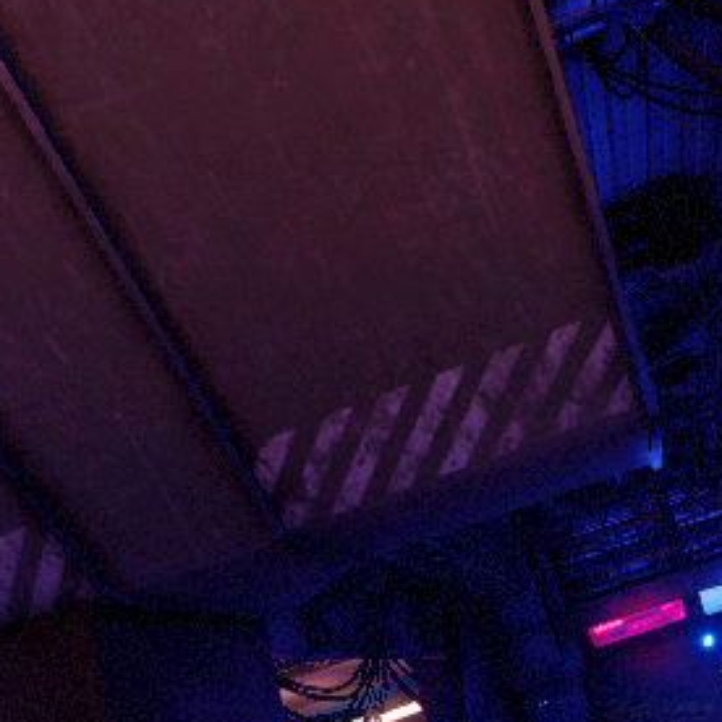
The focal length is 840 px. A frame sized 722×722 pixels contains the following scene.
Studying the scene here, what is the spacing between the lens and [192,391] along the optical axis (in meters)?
5.86

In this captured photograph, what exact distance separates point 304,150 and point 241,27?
0.69 metres

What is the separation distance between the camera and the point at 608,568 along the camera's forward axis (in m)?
32.2

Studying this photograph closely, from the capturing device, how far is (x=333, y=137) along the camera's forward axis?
206 inches

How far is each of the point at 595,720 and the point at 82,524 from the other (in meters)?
30.4

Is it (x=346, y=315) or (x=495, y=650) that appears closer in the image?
(x=346, y=315)

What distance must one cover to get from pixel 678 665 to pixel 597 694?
3513 mm

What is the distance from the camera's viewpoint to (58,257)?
5.67 m

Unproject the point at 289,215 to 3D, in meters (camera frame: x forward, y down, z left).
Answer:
(5.43, -0.84, 0.38)

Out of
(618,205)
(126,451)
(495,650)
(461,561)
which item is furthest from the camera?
(495,650)

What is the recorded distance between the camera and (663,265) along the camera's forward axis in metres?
12.9

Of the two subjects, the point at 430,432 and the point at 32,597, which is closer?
the point at 430,432

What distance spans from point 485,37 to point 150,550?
422cm

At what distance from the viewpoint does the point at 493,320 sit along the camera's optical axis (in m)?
5.55

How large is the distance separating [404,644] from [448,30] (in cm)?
2414

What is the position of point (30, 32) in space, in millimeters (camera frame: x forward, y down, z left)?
(5199, -1699, 1686)

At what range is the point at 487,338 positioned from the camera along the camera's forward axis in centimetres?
560

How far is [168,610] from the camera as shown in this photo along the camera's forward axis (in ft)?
23.9

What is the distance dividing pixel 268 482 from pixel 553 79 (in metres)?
3.29

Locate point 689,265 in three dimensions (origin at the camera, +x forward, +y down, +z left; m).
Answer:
(12.93, -1.50, -5.28)

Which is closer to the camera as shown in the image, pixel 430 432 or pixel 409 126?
pixel 409 126

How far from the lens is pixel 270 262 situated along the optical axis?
555 cm

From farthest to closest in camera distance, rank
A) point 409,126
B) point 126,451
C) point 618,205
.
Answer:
point 618,205 → point 126,451 → point 409,126
